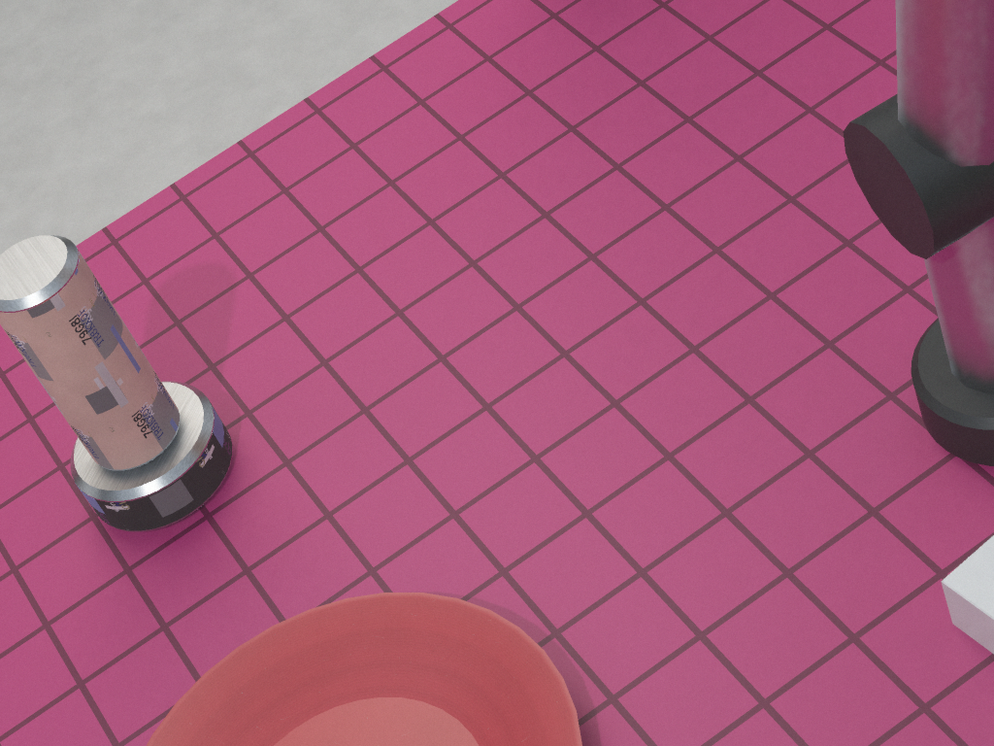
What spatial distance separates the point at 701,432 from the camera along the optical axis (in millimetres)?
1104

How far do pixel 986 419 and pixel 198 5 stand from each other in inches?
88.05

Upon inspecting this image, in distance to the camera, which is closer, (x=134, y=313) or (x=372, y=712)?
(x=372, y=712)

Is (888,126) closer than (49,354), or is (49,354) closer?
(888,126)

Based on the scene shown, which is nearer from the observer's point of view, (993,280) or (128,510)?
(993,280)

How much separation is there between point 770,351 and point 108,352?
0.34 metres

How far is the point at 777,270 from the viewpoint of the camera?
116.5 centimetres

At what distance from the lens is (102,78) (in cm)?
303.0

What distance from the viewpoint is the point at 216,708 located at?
1.06 m

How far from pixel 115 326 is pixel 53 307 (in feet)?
0.15

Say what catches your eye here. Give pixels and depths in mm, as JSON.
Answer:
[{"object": "can", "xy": [83, 354], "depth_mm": 1102}]

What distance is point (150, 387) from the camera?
3.759 ft

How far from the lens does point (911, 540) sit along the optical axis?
1018mm

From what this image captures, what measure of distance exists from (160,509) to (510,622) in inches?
9.21

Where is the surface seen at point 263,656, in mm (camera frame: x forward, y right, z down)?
(1070, -115, 140)

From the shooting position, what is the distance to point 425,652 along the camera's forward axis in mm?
1049

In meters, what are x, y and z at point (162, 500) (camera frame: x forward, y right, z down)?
(1.161, -0.179, 0.068)

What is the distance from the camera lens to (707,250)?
3.914 feet
